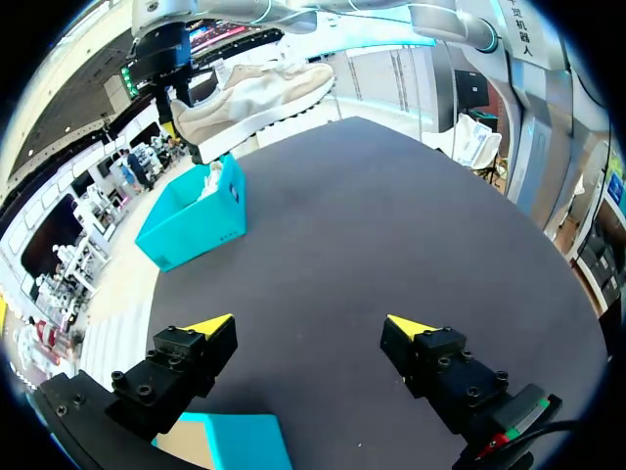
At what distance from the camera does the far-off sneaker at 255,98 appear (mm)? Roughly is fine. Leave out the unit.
237
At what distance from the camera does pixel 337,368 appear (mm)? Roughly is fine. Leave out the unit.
246
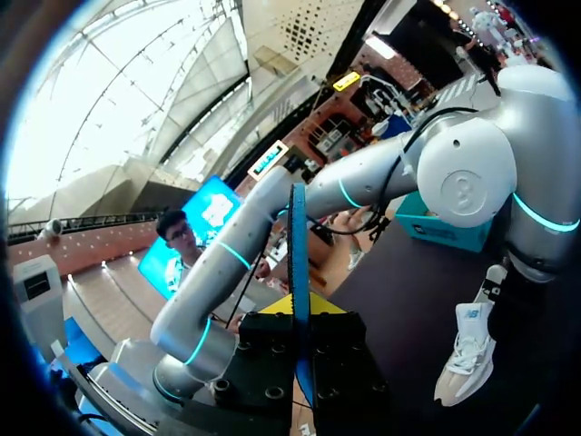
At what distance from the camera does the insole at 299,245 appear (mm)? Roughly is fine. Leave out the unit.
97
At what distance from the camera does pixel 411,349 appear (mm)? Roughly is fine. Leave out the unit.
379
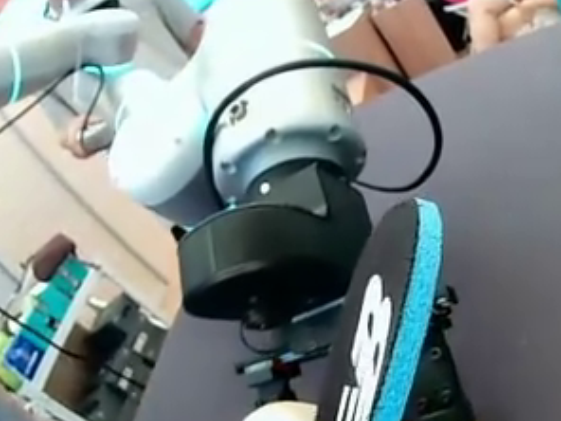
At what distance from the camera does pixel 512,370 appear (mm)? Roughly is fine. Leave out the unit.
192
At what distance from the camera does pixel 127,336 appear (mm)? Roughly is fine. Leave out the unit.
1891
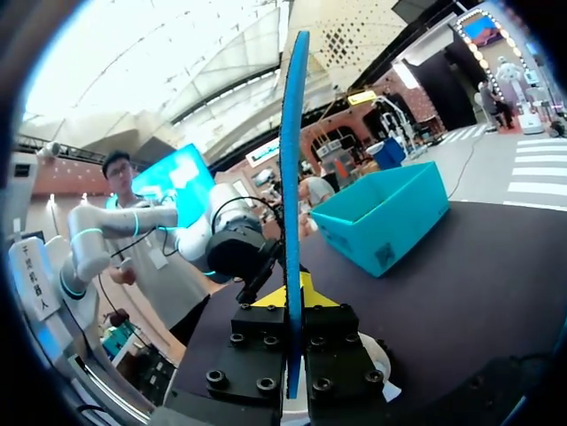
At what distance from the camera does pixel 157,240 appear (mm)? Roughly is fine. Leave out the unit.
744
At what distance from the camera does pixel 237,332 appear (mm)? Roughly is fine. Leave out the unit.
68
